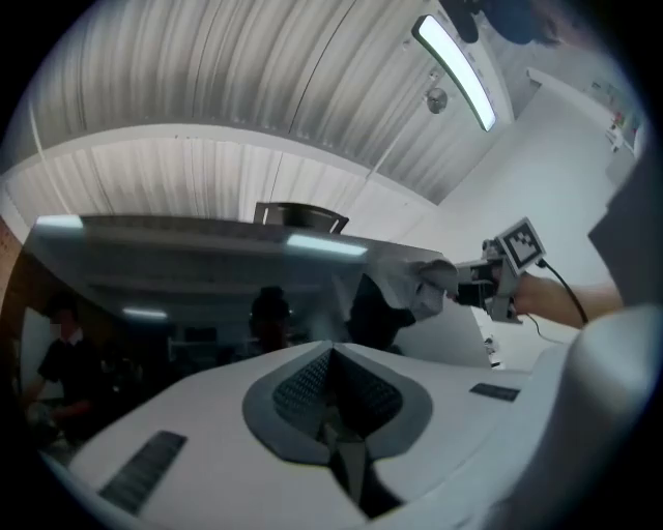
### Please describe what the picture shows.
A wide-angle view over a pale gripper shows a large, shiny dark panel with reflections of people, an arm at the right with a gripper device bearing a black-and-white marker, and a ribbed ceiling with a bright light above.

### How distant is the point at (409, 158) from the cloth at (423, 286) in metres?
The vector from the cloth at (423, 286) to the point at (409, 158) has a length of 2.06m.

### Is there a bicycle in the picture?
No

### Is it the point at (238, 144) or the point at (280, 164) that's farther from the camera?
In this photo, of the point at (238, 144) and the point at (280, 164), the more distant one is the point at (280, 164).

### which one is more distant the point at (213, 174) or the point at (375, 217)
Of the point at (213, 174) and the point at (375, 217), the more remote from the camera is the point at (375, 217).

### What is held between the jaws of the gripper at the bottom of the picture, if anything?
Nothing that can be seen

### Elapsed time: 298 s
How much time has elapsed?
The elapsed time is 298 seconds.

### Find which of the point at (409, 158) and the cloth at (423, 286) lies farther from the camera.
Between the point at (409, 158) and the cloth at (423, 286), the object deeper in the scene is the point at (409, 158).

